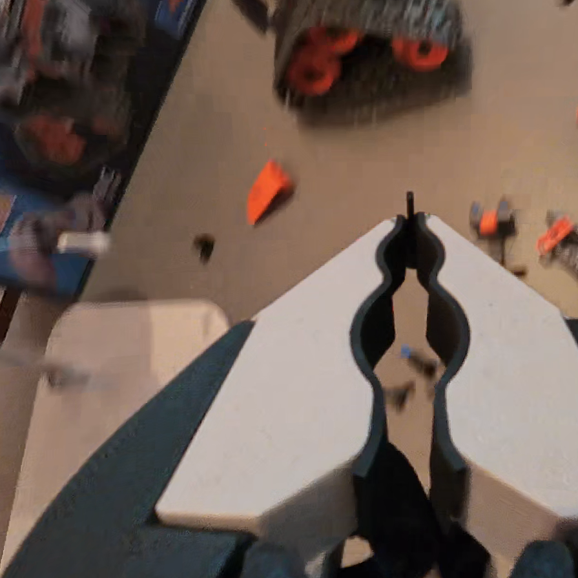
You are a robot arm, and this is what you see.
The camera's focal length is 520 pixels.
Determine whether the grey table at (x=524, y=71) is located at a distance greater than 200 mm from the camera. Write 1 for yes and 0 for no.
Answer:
1
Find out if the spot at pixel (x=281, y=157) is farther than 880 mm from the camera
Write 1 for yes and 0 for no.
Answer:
0
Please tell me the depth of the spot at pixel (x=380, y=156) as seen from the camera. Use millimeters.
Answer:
roughly 336 mm
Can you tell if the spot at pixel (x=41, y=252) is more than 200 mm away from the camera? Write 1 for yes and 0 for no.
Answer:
1
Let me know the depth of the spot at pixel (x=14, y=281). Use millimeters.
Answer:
roughly 417 mm
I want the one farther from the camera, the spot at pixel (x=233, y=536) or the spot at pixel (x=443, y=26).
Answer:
the spot at pixel (x=443, y=26)
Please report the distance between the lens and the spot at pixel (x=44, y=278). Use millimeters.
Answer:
roughly 432 mm
